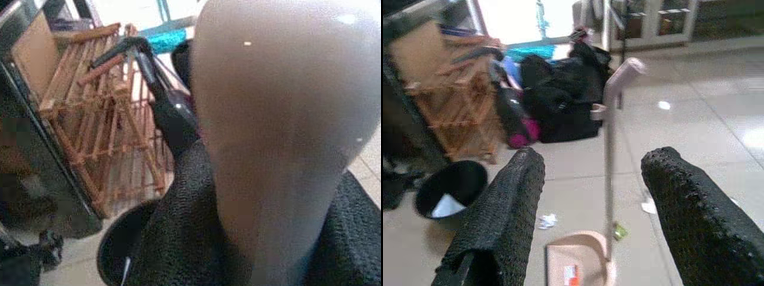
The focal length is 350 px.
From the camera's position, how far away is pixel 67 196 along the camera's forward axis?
3.544 ft

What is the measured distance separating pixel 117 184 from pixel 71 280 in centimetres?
37.2

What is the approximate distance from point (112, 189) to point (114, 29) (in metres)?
0.581

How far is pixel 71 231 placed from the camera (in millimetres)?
1193

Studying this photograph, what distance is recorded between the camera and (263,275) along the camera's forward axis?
2.60 inches

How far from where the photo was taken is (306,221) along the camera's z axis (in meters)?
0.056

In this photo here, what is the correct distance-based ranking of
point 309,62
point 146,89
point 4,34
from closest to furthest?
point 309,62, point 4,34, point 146,89

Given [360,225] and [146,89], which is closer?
[360,225]

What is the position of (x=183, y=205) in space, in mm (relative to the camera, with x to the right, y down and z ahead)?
(-1, 11, 67)

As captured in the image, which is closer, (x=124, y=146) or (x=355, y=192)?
(x=355, y=192)

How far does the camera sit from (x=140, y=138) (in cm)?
102.9

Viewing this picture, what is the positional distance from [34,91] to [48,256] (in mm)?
479

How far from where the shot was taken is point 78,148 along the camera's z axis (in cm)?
112.2

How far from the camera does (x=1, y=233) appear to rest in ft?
3.461

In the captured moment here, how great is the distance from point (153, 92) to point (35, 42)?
0.383 metres

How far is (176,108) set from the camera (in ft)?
3.831

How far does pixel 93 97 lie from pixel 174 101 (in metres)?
0.292

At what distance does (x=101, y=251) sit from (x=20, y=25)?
0.655 metres

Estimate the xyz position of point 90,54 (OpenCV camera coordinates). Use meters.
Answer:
(-0.330, -0.296, 1.214)

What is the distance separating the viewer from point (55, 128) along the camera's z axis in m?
0.990

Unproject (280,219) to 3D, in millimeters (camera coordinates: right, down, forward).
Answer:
(14, 12, 56)

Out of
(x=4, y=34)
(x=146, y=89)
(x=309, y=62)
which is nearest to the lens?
(x=309, y=62)
